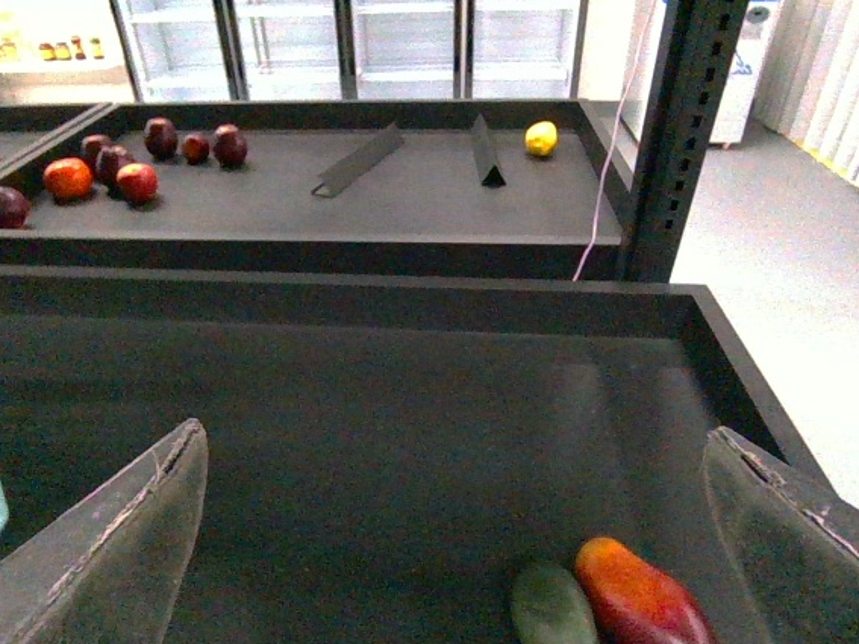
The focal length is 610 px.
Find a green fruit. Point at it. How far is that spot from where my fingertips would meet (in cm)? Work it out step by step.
Where the fingertips would meet: at (452, 446), depth ≈ 10.0 cm
Green fruit: at (553, 622), depth ≈ 43.1 cm
Forward = object depth − fingertip depth = 43.1 − 10.0 = 33.1 cm
Right of the fingertips ≈ 9.9 cm
Down from the fingertips ≈ 20.2 cm
Total distance = √(forward² + right² + down²) = √(33.1² + 9.9² + 20.2²) = 40.0 cm
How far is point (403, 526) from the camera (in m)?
0.558
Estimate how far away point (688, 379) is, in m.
0.724
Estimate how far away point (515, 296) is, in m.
0.780
